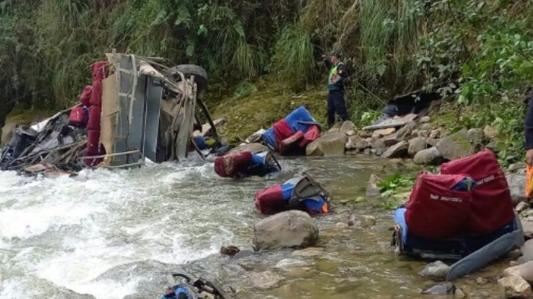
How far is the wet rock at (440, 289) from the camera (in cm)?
426.6
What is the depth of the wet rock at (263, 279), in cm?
479.7
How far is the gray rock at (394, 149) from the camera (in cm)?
935.2
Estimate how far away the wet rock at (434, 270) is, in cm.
451.2
